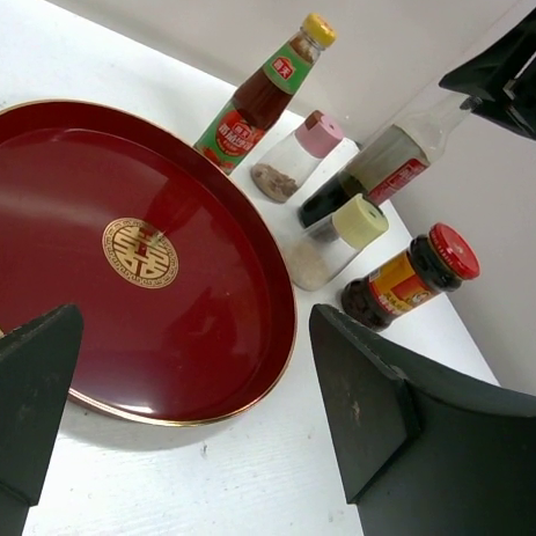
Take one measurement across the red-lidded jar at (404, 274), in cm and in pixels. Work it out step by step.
Real size ≈ 5.5 cm
Edge pixels: (393, 258), (423, 302)
Size in the image = sqrt((423 - 393)^2 + (302 - 258)^2) = 53 px
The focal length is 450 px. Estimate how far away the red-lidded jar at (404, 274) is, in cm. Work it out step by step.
Distance from the camera = focal length * real size / size in the image = 450 * 5.5 / 53 = 46.7 cm
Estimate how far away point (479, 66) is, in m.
0.416
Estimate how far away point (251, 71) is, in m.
0.721
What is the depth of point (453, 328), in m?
0.676
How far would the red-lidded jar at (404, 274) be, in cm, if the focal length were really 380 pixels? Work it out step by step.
Distance from the camera = focal length * real size / size in the image = 380 * 5.5 / 53 = 39.4 cm
